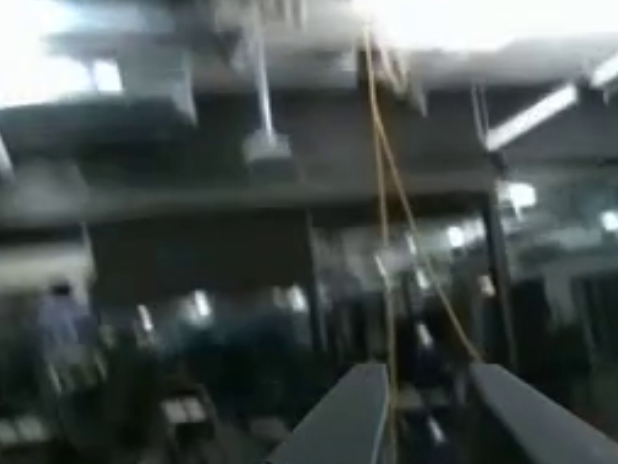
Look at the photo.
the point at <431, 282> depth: 385cm
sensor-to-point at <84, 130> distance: 379cm
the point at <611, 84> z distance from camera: 422cm
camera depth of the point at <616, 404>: 371cm
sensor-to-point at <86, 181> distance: 373cm
